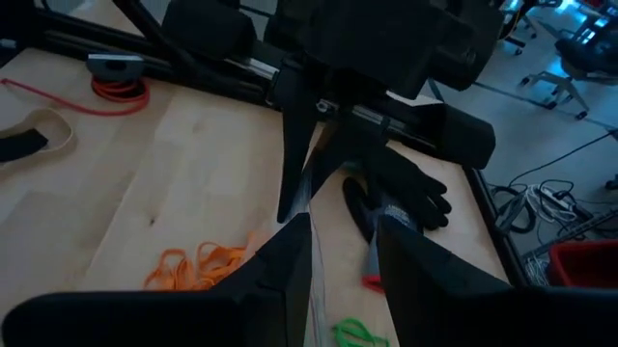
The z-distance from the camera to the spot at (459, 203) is 52.1 cm.
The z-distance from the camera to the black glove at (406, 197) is 45.0 cm.
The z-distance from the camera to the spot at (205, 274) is 31.2 cm.
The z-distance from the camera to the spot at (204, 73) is 48.7 cm.
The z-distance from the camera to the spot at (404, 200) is 45.2 cm.
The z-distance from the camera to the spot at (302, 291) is 8.2 cm.
